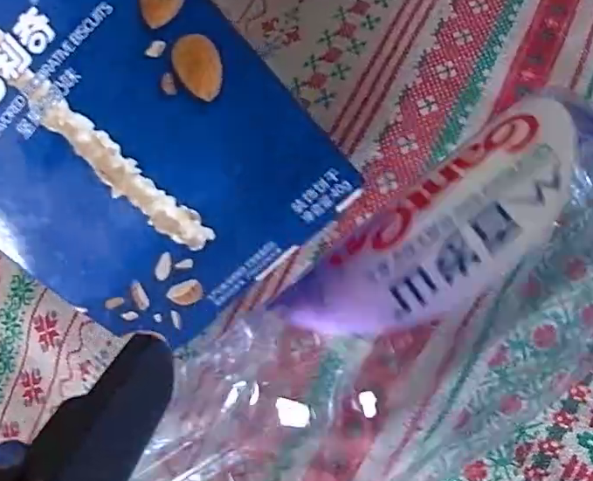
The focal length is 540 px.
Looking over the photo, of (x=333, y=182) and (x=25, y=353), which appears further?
(x=25, y=353)

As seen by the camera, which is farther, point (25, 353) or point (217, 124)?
point (25, 353)

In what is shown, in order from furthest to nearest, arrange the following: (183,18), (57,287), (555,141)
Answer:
(57,287) > (183,18) > (555,141)

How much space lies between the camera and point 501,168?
100mm

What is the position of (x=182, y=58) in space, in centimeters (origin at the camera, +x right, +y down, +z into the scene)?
(-2.9, -4.3, 12.4)

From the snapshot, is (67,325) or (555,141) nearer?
(555,141)

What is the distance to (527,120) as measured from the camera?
10.2 cm

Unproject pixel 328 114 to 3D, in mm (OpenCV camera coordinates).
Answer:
(11, -43, 182)

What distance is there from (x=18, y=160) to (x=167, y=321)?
66 mm

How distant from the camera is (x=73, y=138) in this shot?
0.414 feet

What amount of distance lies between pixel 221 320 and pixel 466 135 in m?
0.100

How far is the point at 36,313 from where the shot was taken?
21.0 centimetres

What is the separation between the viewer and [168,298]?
0.159 meters

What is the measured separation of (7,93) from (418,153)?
0.123m

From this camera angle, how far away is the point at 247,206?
149 millimetres

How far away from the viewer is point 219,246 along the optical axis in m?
0.153

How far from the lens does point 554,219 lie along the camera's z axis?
9.7 cm

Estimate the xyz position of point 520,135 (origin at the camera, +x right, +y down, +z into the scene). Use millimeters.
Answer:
(45, -21, 101)

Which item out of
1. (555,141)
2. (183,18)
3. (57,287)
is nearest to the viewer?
(555,141)

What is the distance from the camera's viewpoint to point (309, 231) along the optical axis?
0.158 metres

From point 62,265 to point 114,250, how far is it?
0.017m
